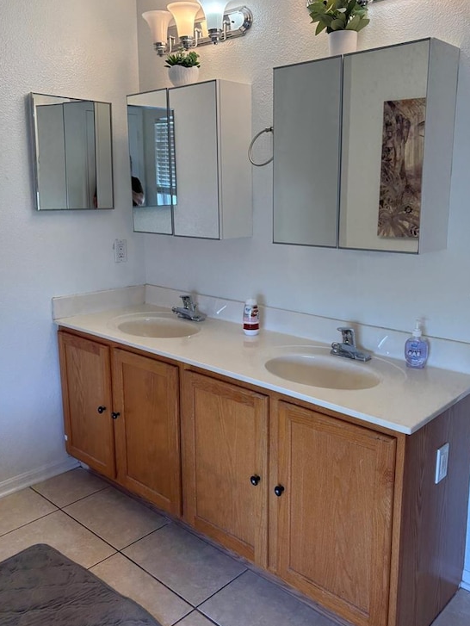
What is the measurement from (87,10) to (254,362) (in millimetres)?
1856

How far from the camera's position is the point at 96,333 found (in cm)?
246

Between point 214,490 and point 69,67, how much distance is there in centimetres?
197

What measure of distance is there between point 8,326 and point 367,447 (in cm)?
173

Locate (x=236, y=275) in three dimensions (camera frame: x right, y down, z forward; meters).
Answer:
(0.01, -0.17, 2.58)

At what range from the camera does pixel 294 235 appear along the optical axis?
84.0 inches

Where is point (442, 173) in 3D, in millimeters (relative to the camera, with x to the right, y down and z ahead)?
(663, -447, 1784)

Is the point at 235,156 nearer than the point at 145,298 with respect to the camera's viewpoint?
Yes

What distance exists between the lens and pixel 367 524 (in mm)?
1636

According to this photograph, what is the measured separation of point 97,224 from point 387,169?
5.08 feet

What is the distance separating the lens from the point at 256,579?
2082 mm

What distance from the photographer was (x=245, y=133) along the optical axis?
7.71ft

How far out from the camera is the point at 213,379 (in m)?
2.01

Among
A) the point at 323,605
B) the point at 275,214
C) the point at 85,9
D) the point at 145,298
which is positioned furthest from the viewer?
the point at 145,298

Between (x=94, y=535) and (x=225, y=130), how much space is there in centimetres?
175

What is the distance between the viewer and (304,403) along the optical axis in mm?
1733

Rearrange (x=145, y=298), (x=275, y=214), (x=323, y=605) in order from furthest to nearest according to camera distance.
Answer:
(x=145, y=298) → (x=275, y=214) → (x=323, y=605)

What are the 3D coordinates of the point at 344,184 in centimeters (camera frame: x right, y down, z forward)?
(38, -45, 194)

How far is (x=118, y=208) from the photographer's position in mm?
2873

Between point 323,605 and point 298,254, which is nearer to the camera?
point 323,605

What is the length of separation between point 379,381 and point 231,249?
100 cm

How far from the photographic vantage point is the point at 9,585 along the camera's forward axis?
81.0 inches

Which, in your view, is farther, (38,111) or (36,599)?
(38,111)
